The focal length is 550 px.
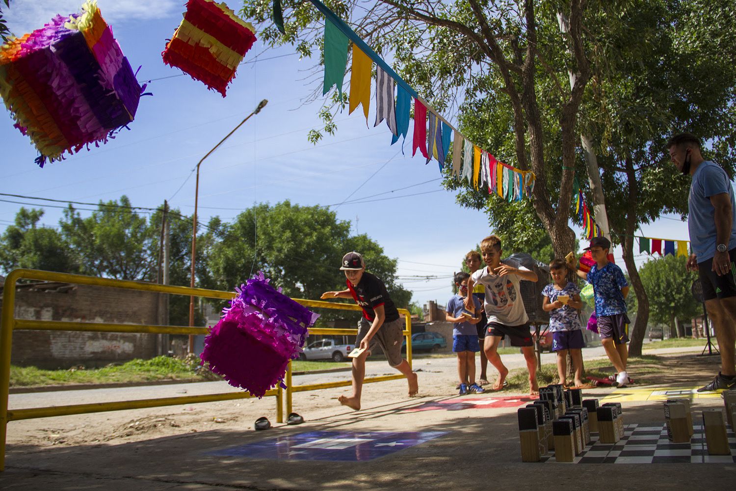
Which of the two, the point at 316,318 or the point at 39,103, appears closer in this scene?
the point at 39,103

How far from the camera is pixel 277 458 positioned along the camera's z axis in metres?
3.16

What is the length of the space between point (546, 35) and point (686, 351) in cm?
1228

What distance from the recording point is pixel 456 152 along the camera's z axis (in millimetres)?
7230

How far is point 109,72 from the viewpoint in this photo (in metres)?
2.92

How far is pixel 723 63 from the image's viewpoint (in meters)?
12.2

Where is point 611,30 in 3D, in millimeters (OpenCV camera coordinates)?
(3475, -3068, 7918)

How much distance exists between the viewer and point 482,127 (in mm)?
11586

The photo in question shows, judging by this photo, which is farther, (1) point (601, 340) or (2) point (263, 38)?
(2) point (263, 38)

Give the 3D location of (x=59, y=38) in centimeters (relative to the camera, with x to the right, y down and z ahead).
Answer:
(-154, -103, 276)

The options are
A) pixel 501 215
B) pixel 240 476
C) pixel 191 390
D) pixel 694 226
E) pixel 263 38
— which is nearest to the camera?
pixel 240 476

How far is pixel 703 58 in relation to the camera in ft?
40.1

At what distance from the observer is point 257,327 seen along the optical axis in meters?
3.52

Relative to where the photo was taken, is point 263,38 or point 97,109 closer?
point 97,109

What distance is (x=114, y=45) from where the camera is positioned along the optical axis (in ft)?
9.89

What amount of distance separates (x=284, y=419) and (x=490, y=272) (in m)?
2.51

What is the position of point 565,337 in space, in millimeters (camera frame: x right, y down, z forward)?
(2246, 1041, 6301)

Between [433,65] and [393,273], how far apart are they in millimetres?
30965

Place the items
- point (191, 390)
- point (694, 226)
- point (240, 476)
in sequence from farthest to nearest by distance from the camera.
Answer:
1. point (191, 390)
2. point (694, 226)
3. point (240, 476)

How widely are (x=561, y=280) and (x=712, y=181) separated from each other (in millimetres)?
2716

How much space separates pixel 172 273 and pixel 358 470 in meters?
48.5

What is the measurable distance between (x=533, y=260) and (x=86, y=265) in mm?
42659

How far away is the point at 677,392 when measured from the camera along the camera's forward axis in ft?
15.8
